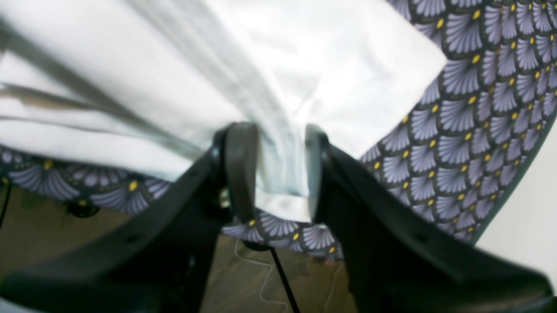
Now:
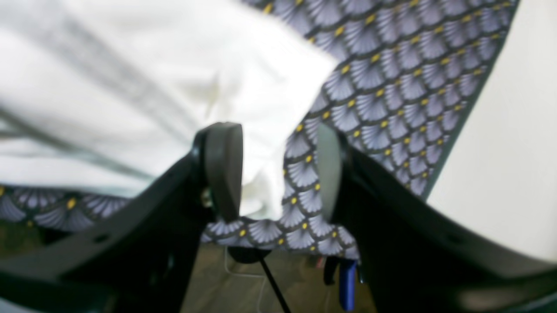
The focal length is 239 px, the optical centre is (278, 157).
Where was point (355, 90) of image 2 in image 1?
[443, 94]
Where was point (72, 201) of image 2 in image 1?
[134, 183]
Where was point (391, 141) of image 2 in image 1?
[471, 156]
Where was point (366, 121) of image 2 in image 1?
[448, 130]
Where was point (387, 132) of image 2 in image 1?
[469, 146]
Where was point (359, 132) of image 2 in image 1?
[437, 143]
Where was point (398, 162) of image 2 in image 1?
[470, 181]
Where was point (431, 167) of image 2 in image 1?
[501, 189]
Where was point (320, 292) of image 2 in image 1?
[322, 288]
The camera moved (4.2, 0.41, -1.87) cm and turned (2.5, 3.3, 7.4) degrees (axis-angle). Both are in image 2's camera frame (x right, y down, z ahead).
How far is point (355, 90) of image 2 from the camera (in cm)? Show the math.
Match in image 1: (443, 94)
Lens distortion: small
With the camera's turn undone = (443, 94) rotated by (-2.5, -3.3, -7.4) degrees = (413, 88)
Parallax in x = 413 - 355 = 58 px
Pixels from centre = 413 - 278 = 135 px
Depth = (focal length * move right - pixels from centre * move ahead) / parallax = (239 * 4.2 - 135 * (-1.87)) / 58 = (1003.8 - (-252.45)) / 58 = 1256.25 / 58 = 21.7 cm
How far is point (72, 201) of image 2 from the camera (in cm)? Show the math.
Match in image 1: (134, 183)
Lens distortion: small
With the camera's turn undone = (134, 183) rotated by (-2.5, -3.3, -7.4) degrees = (119, 215)
Parallax in x = 119 - 72 = 47 px
Pixels from centre = 119 - 278 = -159 px
Depth = (focal length * move right - pixels from centre * move ahead) / parallax = (239 * 4.2 - (-159) * (-1.87)) / 47 = (1003.8 - 297.33) / 47 = 706.47 / 47 = 15.0 cm
